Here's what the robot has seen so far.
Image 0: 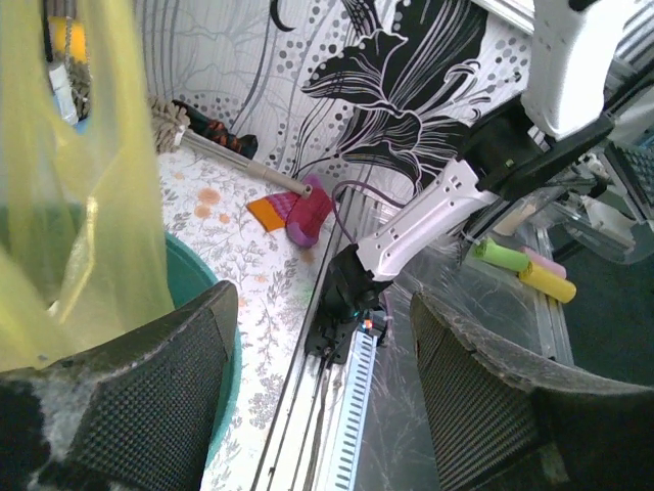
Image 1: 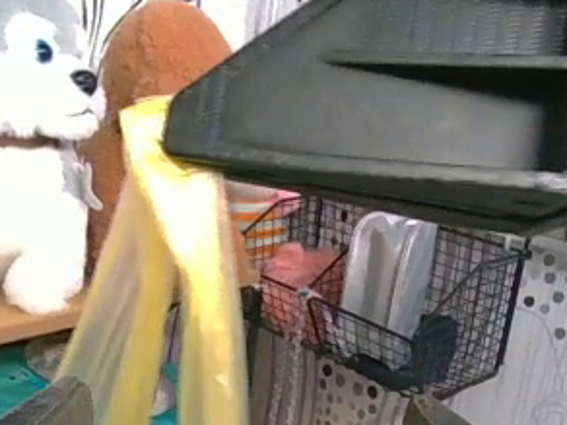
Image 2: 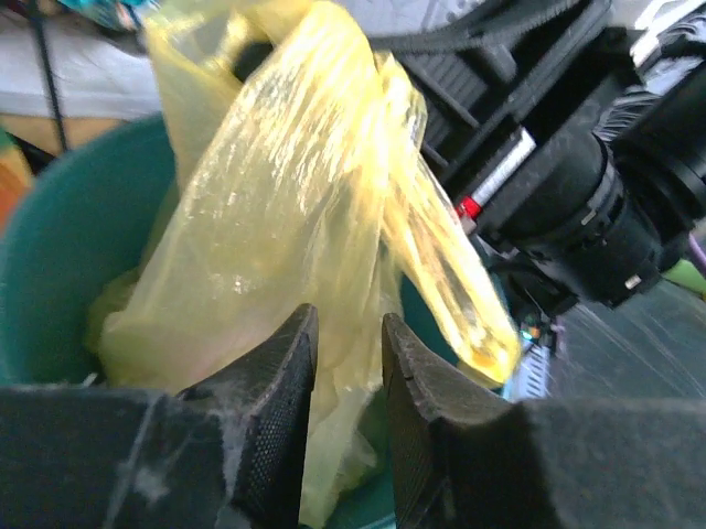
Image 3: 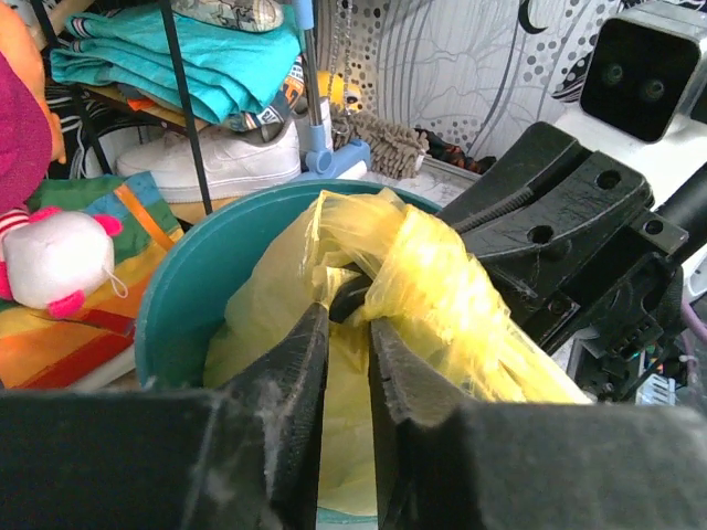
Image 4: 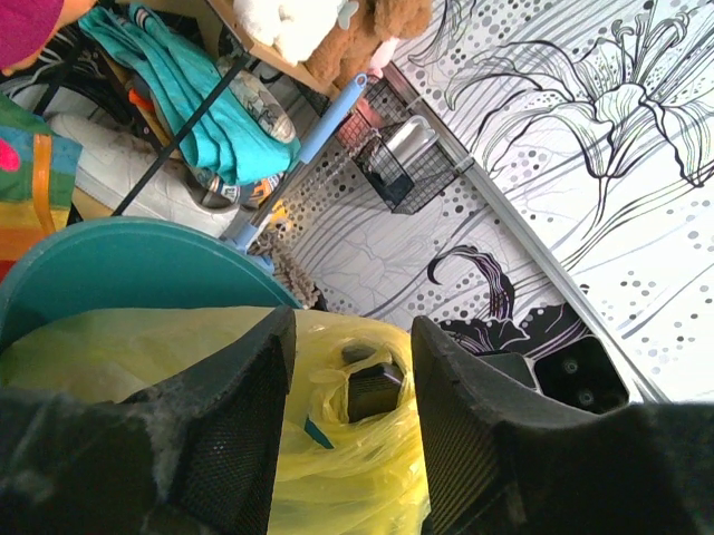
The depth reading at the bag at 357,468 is 0.156 m.
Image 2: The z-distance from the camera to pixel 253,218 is 0.144 m.
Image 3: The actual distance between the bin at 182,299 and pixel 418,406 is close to 0.221 m.
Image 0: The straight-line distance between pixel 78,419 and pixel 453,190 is 0.484 m.
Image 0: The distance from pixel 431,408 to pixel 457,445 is 0.024 m.
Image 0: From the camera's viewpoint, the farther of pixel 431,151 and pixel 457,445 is pixel 431,151.
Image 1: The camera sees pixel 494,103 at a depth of 0.155 m.
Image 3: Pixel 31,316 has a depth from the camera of 0.505 m.
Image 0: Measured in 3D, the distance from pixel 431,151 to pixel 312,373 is 0.489 m.
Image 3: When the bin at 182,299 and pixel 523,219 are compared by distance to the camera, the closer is pixel 523,219.
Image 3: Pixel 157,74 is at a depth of 0.494 m.
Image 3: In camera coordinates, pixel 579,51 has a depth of 0.684 m.
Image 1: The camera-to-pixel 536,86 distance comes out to 0.153 m.
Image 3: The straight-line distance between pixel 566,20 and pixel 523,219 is 0.679 m.
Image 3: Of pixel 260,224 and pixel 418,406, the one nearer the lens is pixel 418,406.
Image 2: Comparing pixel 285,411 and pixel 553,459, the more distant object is pixel 285,411.
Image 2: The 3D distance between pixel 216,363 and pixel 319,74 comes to 0.126 m.
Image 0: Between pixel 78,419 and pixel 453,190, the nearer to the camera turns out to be pixel 78,419.
